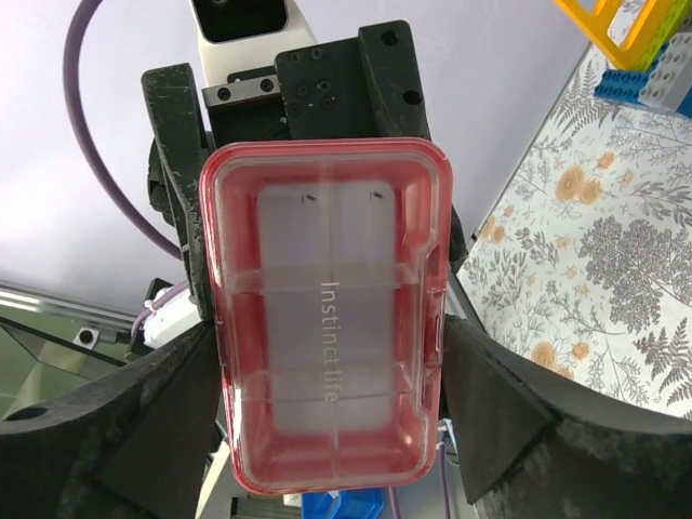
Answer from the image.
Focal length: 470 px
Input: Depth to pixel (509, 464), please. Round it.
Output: The depth is 8 centimeters.
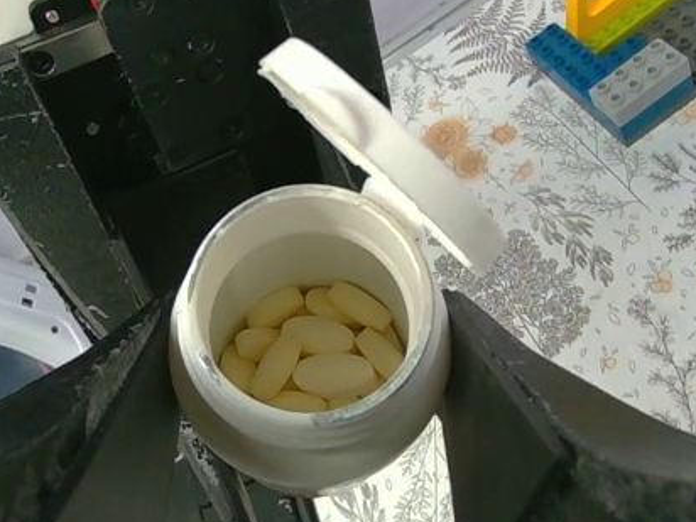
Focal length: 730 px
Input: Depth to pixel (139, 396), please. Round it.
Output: The depth is 10 centimeters.
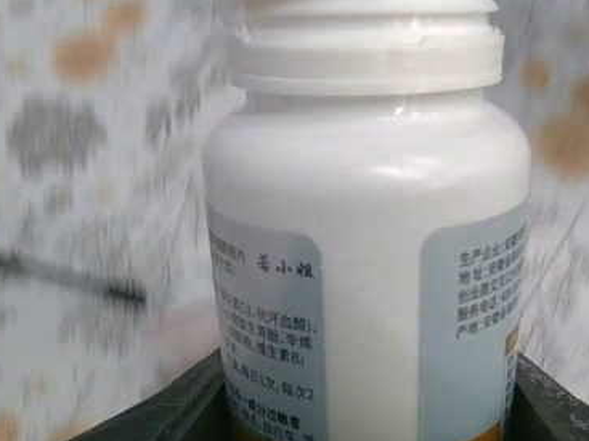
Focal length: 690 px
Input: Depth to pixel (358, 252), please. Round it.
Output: The depth is 9 centimeters.
